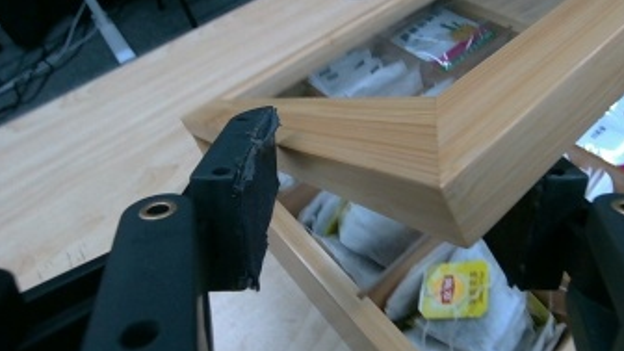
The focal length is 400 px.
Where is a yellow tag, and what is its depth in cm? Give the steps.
Position in the image: (455, 290)
Endpoints: (422, 289), (487, 289)
Size in the image = 487 − 422 = 65 px
Actual size ≈ 3.0 cm
Depth = focal length × actual size ÷ size in the image = 400 × 3.0 ÷ 65 = 18.5 cm
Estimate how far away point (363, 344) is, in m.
0.188
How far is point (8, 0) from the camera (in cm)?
164.8
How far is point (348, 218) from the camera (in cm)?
21.6
